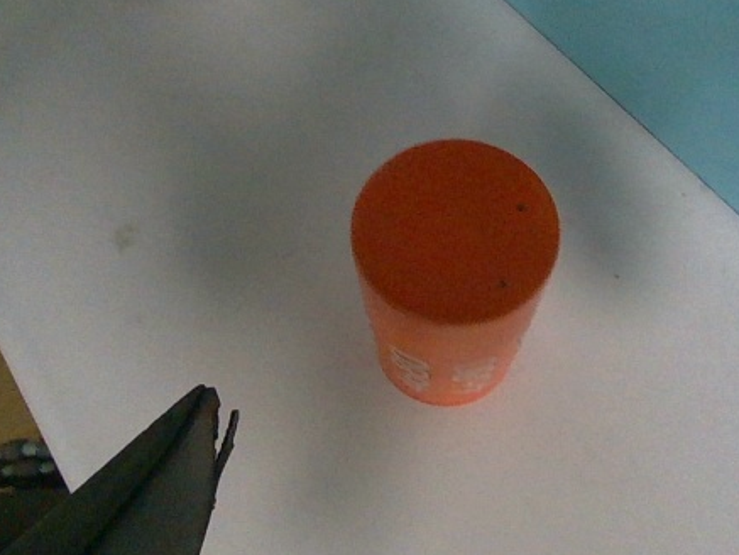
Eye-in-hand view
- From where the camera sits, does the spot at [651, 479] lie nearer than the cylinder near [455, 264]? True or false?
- false
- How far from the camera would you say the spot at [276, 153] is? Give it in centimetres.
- 24.8 centimetres
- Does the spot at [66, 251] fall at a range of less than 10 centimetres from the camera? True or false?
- false
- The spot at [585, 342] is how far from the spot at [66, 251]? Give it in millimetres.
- 180 millimetres
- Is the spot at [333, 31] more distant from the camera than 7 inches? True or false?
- true
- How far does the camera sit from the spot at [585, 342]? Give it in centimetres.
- 21.8 centimetres
